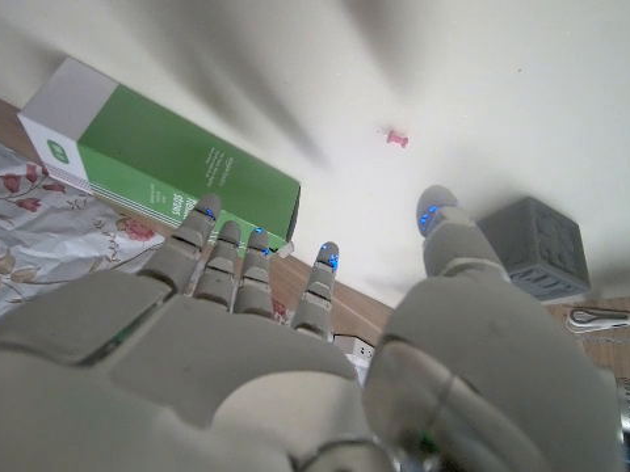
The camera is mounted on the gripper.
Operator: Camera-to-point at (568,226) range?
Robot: 0.237 m
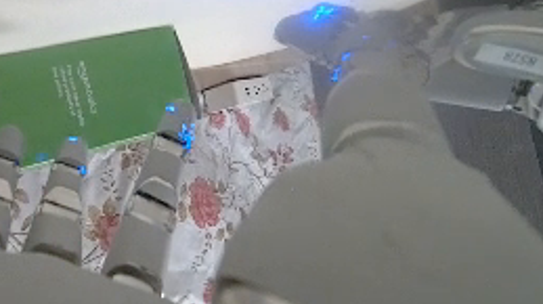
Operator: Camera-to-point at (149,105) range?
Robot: 0.275 m
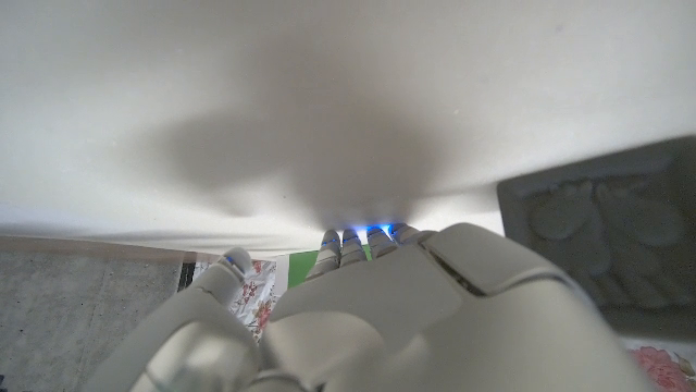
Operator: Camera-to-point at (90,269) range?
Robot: 0.845 m
